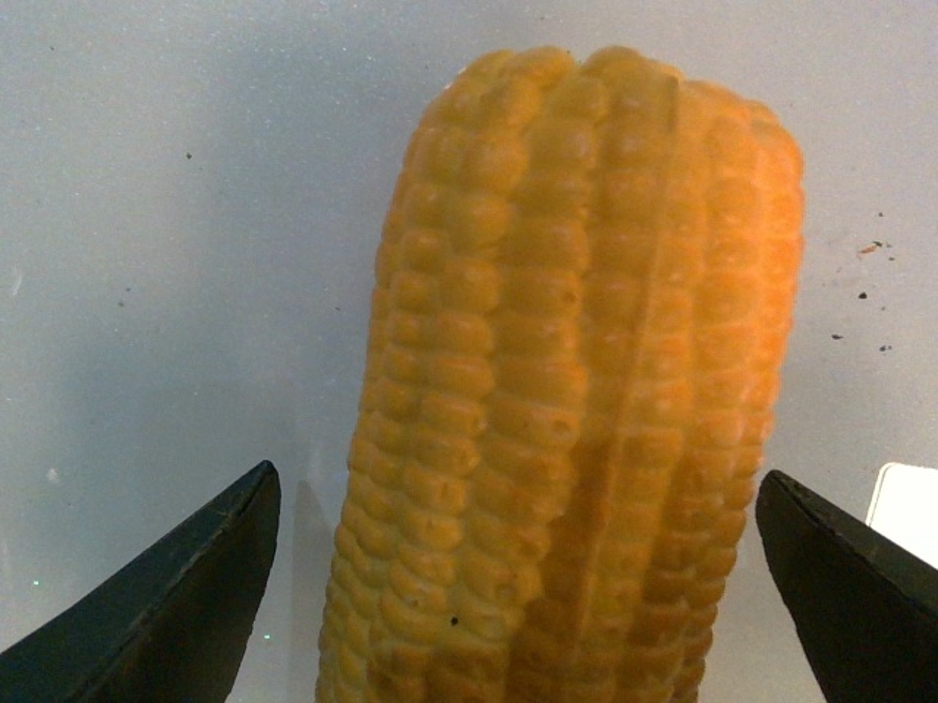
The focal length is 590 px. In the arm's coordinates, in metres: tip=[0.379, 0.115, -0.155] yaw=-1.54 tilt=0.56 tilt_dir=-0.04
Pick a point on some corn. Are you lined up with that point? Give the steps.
Corn: at (586, 381)
Spot straight below the gripper: (515, 489)
Gap right in the image ≈ 0.002 m
Gap up in the image ≈ 0.019 m
Image right, in the arm's axes = (cos(yaw), sin(yaw)) = (cos(-1.54), sin(-1.54)) = (0.031, -1.000)
Image up, in the arm's axes = (-sin(yaw), cos(yaw)) = (1.000, 0.031)
Move = gap right × image right + gap up × image up = 0.002 × (0.031, -1.000) + 0.019 × (1.000, 0.031) = (0.019, -0.001) m
Target = tip + move = (0.379, 0.115) + (0.019, -0.001) = (0.398, 0.114) m
Length of the move = √(0.019² + (-0.001)²) = 0.019 m
Lined up (within 0.02 m)? 0.019 < 0.02, so yes
